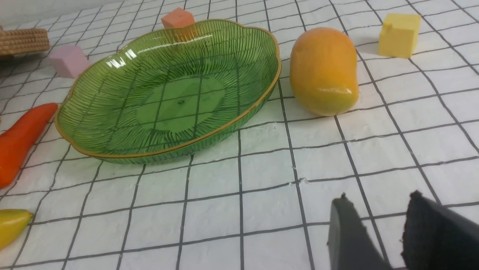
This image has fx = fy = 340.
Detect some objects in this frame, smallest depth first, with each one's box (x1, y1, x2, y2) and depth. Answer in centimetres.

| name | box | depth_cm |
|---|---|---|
| yellow fruit | [0, 209, 33, 250] | 28.7 |
| yellow fruit | [290, 27, 359, 116] | 29.6 |
| yellow cube | [379, 14, 421, 58] | 35.9 |
| green glass plate | [55, 20, 281, 164] | 41.8 |
| brown wicker basket | [0, 26, 50, 57] | 47.4 |
| pink cube | [48, 45, 90, 78] | 48.8 |
| orange cube | [161, 8, 195, 28] | 49.2 |

